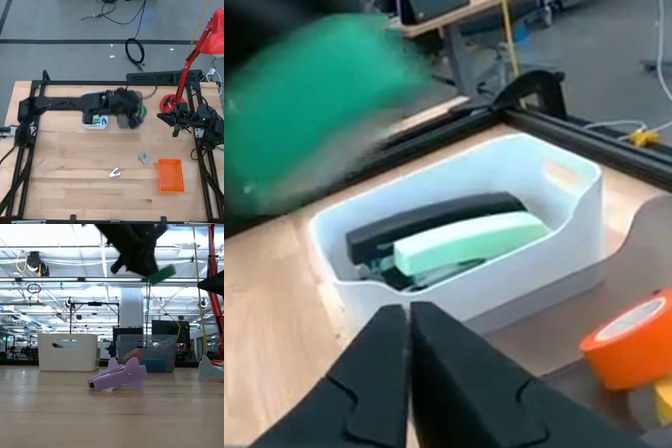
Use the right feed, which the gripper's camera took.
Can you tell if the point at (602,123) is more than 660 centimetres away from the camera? no
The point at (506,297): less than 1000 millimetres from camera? yes
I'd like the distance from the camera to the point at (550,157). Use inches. 19 inches
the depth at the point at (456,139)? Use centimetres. 78 centimetres
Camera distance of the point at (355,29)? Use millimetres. 160 millimetres
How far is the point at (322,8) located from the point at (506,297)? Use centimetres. 27 centimetres
